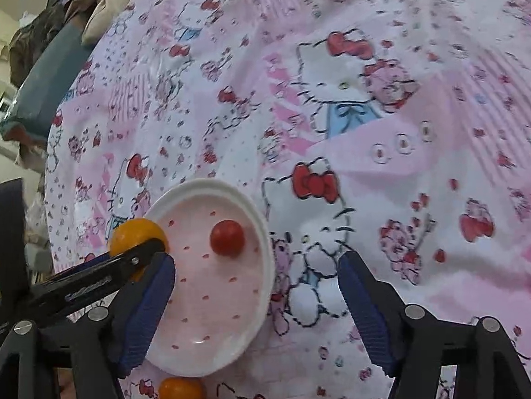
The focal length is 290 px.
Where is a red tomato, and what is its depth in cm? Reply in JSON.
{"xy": [227, 235], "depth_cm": 24.8}
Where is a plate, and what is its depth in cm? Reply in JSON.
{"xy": [215, 314], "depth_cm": 24.9}
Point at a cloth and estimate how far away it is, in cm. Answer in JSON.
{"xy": [427, 12], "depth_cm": 19.9}
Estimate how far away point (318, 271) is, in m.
0.21
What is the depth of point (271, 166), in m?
0.27
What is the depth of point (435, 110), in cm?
18.8
